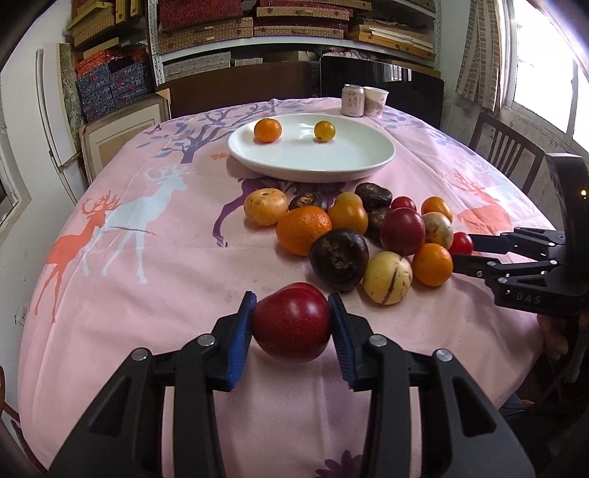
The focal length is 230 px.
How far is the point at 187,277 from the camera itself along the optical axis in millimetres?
177

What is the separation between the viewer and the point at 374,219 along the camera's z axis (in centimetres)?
20.5

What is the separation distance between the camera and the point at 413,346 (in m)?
0.127

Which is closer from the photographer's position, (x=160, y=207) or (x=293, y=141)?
(x=160, y=207)

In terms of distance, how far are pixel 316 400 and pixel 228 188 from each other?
249 mm

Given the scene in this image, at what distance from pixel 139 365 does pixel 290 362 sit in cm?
7.0

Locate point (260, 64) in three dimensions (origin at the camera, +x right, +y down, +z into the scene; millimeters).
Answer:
(-173, -991, 964)

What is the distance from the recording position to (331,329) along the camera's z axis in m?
0.099

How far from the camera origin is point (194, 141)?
41.7cm

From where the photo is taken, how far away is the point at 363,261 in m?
0.153

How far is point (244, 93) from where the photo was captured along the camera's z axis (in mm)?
1055

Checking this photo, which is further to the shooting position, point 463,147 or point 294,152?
point 463,147

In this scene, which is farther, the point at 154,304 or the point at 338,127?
the point at 338,127

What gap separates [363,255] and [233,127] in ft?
1.523

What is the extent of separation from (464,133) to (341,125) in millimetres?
1534

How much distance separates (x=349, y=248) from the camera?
0.501 feet

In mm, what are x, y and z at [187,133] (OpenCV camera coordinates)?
(-253, -265, 464)

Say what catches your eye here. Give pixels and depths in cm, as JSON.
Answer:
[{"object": "dark red plum", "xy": [290, 322], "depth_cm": 9.2}]
